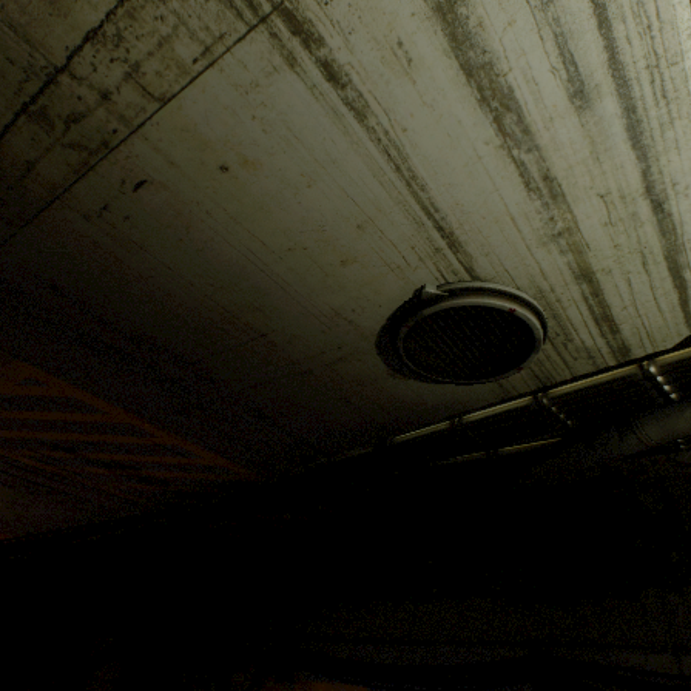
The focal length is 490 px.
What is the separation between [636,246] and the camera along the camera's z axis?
6.78 feet

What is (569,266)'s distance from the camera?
220 centimetres

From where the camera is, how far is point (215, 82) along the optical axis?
5.54ft

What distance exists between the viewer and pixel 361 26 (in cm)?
149

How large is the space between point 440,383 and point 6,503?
247 inches

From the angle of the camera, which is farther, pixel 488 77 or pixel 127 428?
pixel 127 428

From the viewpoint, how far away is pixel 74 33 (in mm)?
1606

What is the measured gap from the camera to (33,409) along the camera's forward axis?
4052mm

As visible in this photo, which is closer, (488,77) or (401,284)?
(488,77)

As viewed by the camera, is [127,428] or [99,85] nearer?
[99,85]

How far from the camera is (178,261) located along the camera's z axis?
2443 mm

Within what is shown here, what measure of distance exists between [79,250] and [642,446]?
11.0ft

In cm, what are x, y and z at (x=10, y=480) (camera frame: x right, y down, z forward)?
(-376, 150, 570)

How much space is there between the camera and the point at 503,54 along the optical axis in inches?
59.5

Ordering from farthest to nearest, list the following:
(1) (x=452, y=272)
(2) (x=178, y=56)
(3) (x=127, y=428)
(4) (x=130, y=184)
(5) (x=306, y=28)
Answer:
1. (3) (x=127, y=428)
2. (1) (x=452, y=272)
3. (4) (x=130, y=184)
4. (2) (x=178, y=56)
5. (5) (x=306, y=28)

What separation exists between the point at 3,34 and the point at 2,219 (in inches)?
37.3

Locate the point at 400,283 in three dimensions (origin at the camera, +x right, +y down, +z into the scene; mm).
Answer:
(273, -311, 2406)

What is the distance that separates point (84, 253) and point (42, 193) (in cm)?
36

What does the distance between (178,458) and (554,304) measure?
3.64 meters

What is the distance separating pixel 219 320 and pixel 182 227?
0.68m

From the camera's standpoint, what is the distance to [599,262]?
2.17m

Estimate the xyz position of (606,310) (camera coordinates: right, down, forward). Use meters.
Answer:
(1.31, -0.18, 2.42)

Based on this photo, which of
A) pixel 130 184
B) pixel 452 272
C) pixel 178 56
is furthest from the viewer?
pixel 452 272
